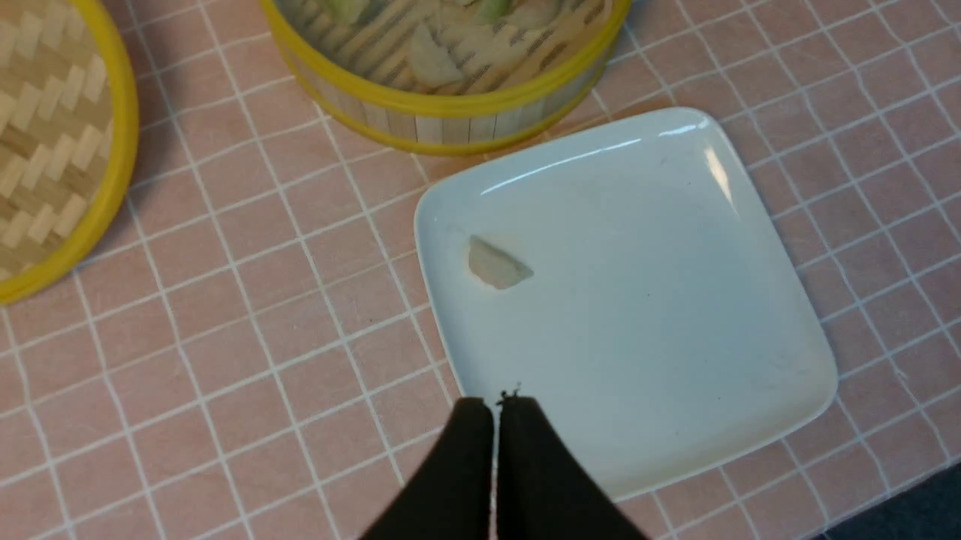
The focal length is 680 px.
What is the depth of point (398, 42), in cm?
46.0
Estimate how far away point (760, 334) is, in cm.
45.6
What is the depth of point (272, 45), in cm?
49.5
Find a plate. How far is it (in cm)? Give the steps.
Location: (655, 334)
Edges: (554, 140), (687, 475)
Span in pixels = √((687 − 554)² + (475 − 140)²) = 360 px
Physical span ≈ 23.7 cm
Distance = focal length × physical span / span in pixels = 680 × 23.7 / 360 = 44.8 cm
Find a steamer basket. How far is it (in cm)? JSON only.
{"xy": [68, 88], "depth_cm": 43.6}
